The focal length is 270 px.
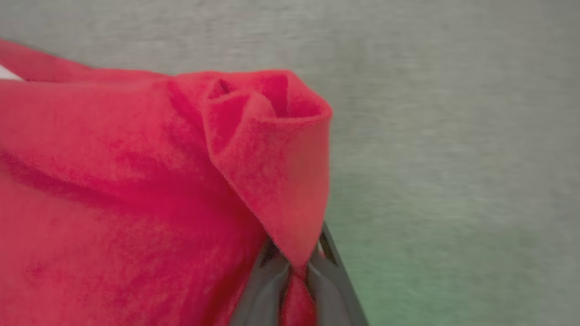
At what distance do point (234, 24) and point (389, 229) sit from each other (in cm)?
13.0

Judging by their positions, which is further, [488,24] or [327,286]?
[488,24]

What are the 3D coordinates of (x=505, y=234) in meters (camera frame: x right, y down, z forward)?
(0.098, 0.033, 0.121)

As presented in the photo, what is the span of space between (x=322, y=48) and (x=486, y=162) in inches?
3.81

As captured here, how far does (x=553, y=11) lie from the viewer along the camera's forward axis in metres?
0.143

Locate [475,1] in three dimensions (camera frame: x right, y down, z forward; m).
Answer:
(0.099, -0.087, 0.146)

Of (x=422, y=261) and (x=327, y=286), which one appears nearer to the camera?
(x=327, y=286)

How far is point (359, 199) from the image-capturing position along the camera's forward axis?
12.7 centimetres

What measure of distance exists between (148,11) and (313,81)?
0.099m

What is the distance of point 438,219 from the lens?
124 millimetres

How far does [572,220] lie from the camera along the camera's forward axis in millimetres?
120

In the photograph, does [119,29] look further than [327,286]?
Yes

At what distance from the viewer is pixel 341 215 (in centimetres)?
12.6

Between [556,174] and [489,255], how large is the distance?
51 millimetres

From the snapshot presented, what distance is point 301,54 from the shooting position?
14.3cm

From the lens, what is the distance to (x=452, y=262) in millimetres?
120

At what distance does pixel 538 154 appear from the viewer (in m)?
0.127

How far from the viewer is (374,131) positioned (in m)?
0.133

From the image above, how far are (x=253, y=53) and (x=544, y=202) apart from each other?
6.18 inches

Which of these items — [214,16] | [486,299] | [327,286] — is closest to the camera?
[327,286]

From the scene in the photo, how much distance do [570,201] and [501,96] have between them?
0.191 ft

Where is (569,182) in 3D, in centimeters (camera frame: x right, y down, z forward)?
(13.1, 0.9, 12.3)

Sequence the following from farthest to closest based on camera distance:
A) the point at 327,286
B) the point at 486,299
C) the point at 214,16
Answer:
the point at 214,16 > the point at 486,299 > the point at 327,286
